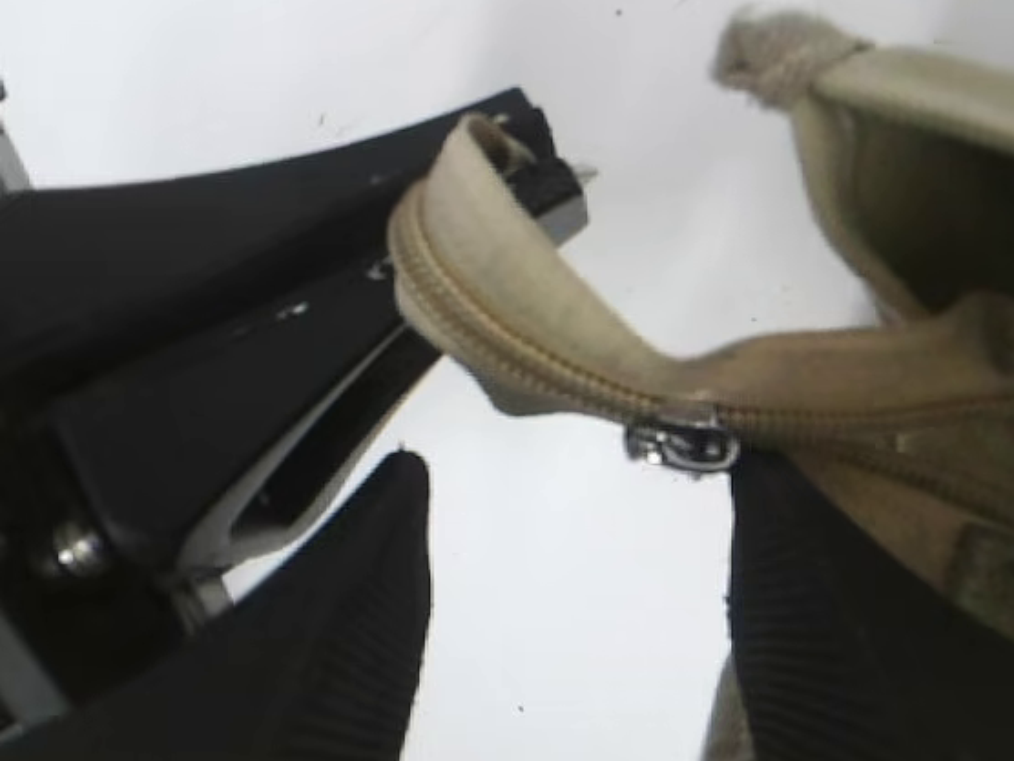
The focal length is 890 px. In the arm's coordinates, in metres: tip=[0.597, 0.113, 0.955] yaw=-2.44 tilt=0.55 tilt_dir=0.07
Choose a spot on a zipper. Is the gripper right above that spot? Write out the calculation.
Zipper: pixel (549, 354)
Spot straight below the gripper: (821, 352)
Offset right in the picture ~ 0.004 m
Offset up in the picture ~ 0.024 m
Picture right, in the arm's axes = (cos(yaw), sin(yaw)) = (cos(-2.44), sin(-2.44)) = (-0.764, -0.645)
Picture up, in the arm's axes = (-sin(yaw), cos(yaw)) = (0.645, -0.764)
Move = offset right * picture right + offset up * picture up = 0.004 * (-0.764, -0.645) + 0.024 * (0.645, -0.764) = (0.012, -0.021) m
Goal = tip + move = (0.597, 0.113) + (0.012, -0.021) = (0.609, 0.092) m
Length of the move = sqrt(0.012**2 + (-0.021)**2) = 0.024 m
Lined up (within 0.02 m)? 0.024 >= 0.02, so no
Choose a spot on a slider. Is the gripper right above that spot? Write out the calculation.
Slider: pixel (682, 444)
Spot straight below the gripper: (821, 352)
Offset right in the picture ~ 0.017 m, ignoring height (the point only appears left of the landing spot because of the viewpoint)
Offset up in the picture ~ 0.013 m, ignoring height (the point only appears below the landing spot because of the viewpoint)
Picture right, in the arm's axes = (cos(yaw), sin(yaw)) = (cos(-2.44), sin(-2.44)) = (-0.764, -0.645)
Picture up, in the arm's axes = (-sin(yaw), cos(yaw)) = (0.645, -0.764)
Move = offset right * picture right + offset up * picture up = 0.017 * (-0.764, -0.645) + 0.013 * (0.645, -0.764) = (-0.005, -0.021) m
Goal = tip + move = (0.597, 0.113) + (-0.005, -0.021) = (0.592, 0.092) m
Length of the move = sqrt((-0.005)**2 + (-0.021)**2) = 0.022 m
Lined up (within 0.02 m)? 0.022 >= 0.02, so no
